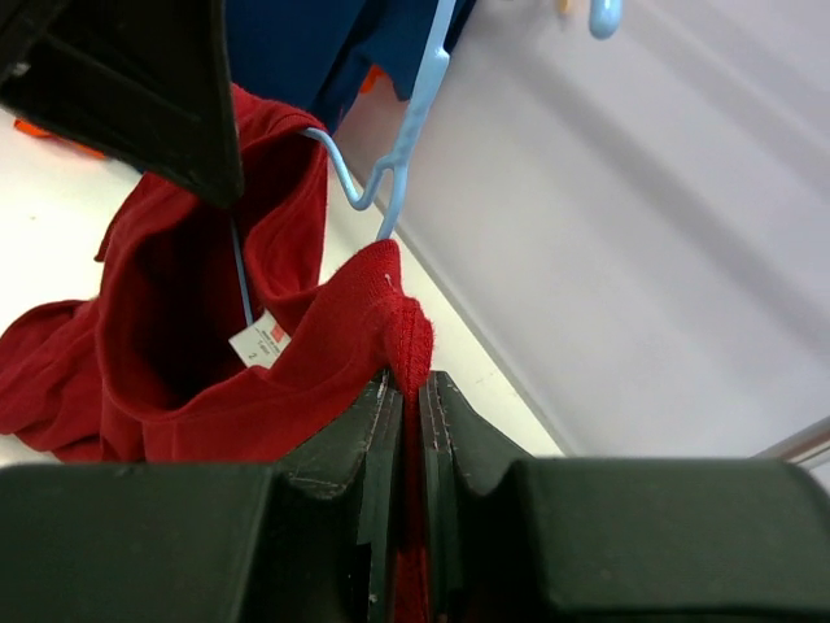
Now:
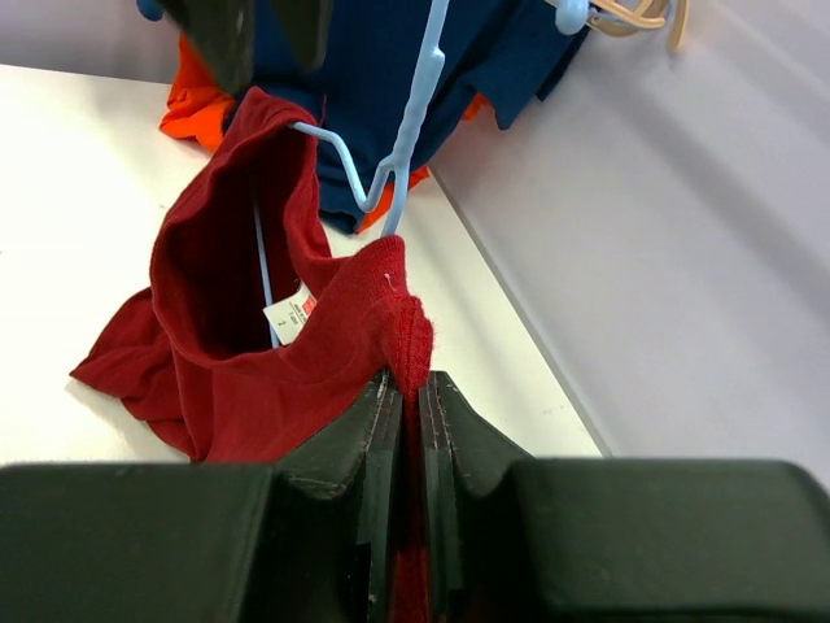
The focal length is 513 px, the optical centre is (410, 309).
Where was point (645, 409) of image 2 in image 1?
[568, 365]
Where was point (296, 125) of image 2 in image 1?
moved
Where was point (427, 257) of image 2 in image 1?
[338, 237]
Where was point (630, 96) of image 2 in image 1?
[525, 60]
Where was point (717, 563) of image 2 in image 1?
on the gripper
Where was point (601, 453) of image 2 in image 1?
[532, 412]
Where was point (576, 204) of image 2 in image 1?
[483, 172]
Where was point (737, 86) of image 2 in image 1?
[624, 46]
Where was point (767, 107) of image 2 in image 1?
[652, 66]
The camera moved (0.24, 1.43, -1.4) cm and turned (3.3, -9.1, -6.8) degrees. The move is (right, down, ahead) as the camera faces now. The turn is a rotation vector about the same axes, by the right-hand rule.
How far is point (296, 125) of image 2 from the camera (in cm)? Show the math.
Same point in image 1: it moved, so can't triangulate
Depth: about 21.8 cm
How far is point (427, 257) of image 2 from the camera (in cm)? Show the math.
Same point in image 1: (338, 237)
Lens distortion: small
Without the rotation = (338, 237) rotated by (-3.3, 9.1, 6.8) degrees = (427, 264)
Shift in y = 264 - 257 = 7 px, too small to triangulate
Depth: about 69.8 cm
